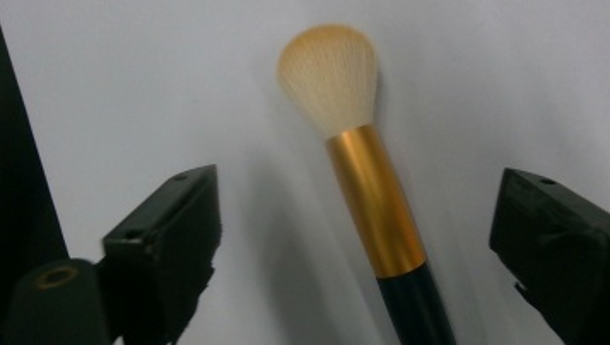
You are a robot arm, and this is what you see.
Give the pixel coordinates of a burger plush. No burger plush visible.
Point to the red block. No red block in view.
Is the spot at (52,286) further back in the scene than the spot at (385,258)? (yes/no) No.
